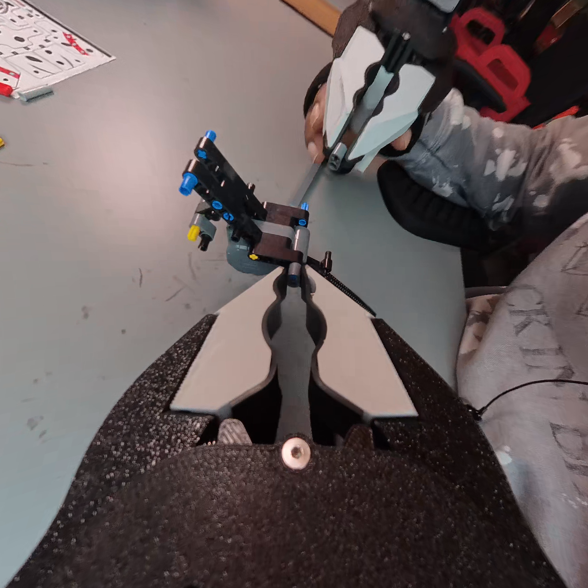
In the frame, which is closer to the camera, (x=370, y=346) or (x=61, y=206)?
(x=370, y=346)

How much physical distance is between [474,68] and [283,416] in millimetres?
973

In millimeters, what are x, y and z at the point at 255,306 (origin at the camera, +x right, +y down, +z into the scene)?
(-16, 5, 101)

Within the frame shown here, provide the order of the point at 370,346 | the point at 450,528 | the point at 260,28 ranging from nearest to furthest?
the point at 450,528 < the point at 370,346 < the point at 260,28

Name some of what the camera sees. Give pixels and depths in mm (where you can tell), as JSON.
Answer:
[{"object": "grey axle", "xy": [308, 184], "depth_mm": 263}, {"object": "small grey connector", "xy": [337, 157], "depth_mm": 149}, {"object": "grey table", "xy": [95, 286], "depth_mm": 152}, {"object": "printed sheet", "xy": [41, 54], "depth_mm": 209}, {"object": "black ribbed rod", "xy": [347, 292]}]

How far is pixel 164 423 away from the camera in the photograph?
0.198ft

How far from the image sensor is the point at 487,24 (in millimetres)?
901

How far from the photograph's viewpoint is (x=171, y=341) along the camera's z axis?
0.154 meters

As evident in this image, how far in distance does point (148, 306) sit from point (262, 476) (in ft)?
0.470

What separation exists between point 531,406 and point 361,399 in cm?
21.7

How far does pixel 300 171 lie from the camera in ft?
0.902

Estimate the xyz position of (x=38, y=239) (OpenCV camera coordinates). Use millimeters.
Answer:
(-156, -33, 150)

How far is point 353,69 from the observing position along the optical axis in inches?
6.20

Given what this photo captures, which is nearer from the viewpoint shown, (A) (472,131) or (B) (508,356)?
(B) (508,356)

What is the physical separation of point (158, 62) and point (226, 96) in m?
0.073

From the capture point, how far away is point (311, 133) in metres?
0.193

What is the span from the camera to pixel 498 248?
2.074 ft

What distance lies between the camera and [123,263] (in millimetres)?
163
